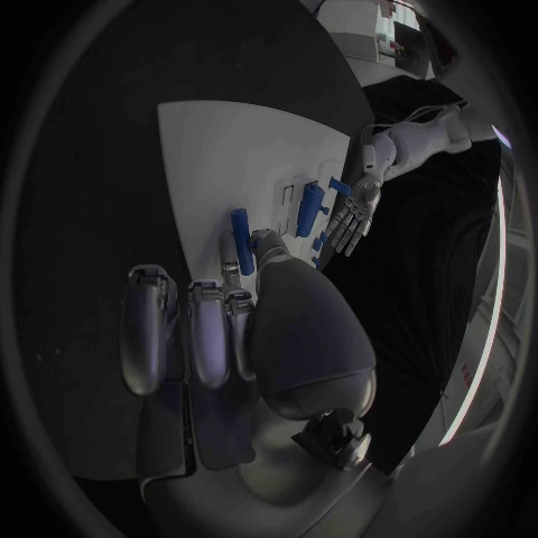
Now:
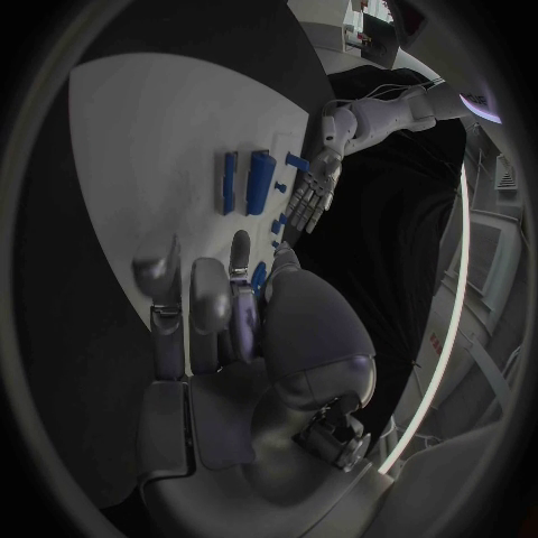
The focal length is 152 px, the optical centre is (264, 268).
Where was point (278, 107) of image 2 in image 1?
[324, 137]
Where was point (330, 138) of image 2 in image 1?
[370, 166]
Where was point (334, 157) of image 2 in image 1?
[374, 183]
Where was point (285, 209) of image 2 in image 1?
[325, 228]
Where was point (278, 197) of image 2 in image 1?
[320, 218]
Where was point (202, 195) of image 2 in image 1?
[263, 221]
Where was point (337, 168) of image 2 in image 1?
[377, 195]
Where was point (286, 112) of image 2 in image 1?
[331, 141]
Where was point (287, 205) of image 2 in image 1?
[327, 225]
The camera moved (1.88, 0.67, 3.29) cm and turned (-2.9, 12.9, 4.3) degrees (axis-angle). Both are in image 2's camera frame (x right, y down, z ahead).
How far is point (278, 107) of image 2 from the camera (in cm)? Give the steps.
In image 1: (324, 137)
Lens distortion: too large to triangulate
Depth by eye ≈ 19.3 cm
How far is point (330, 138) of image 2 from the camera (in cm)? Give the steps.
In image 1: (370, 166)
Lens distortion: too large to triangulate
Depth by eye ≈ 29.2 cm
